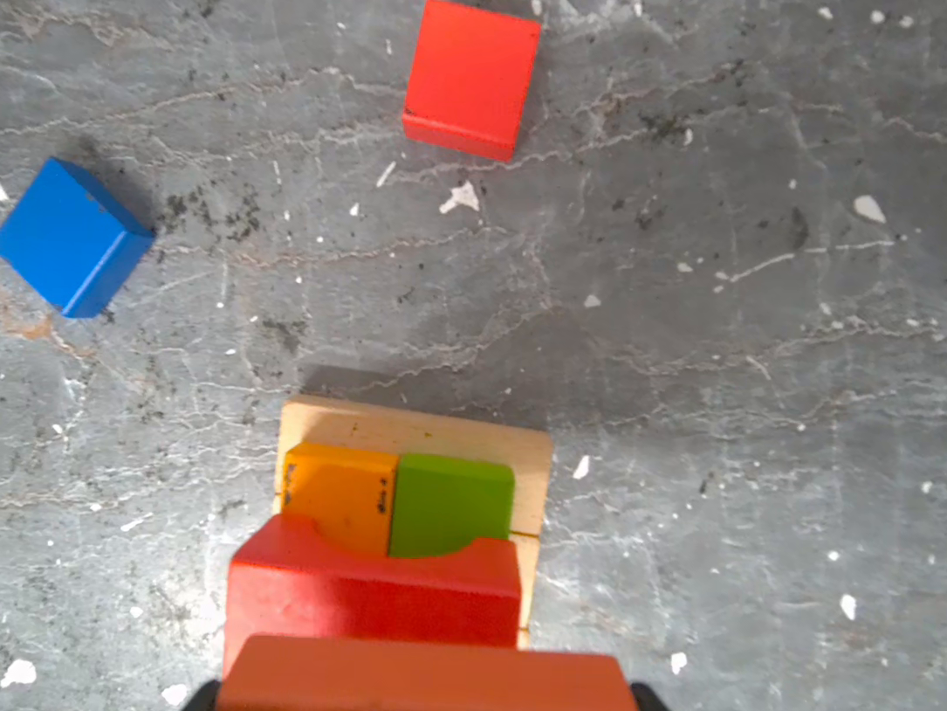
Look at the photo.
Q: To place the green block seen at <451, 507> at the red cube seen at <475, 58>, would a person move it down or up in the picture?
A: Up
Q: Using the blue cube seen at <73, 240> as the anchor, say whether the red cube seen at <475, 58> is right or left of it in the image.
A: Right
Q: For a robot that picked up the blue cube seen at <73, 240>, which way would it carry it to reach the orange block seen at <340, 485>, left or right in the frame?
A: Right
Q: From the camera's view, to reach the green block seen at <451, 507>, which way must the blue cube seen at <73, 240> travel horizontally?
A: Right
Q: Would a finger opening of 6 cm be too small for the red cube seen at <475, 58>? (Y/N)
A: N
Q: in the photo, does the red cube seen at <475, 58> have to go down or up to get to the blue cube seen at <73, 240>?
A: Down
Q: Tell me whether the orange block seen at <340, 485> needs to go down or up in the image to reach the blue cube seen at <73, 240>.
A: Up
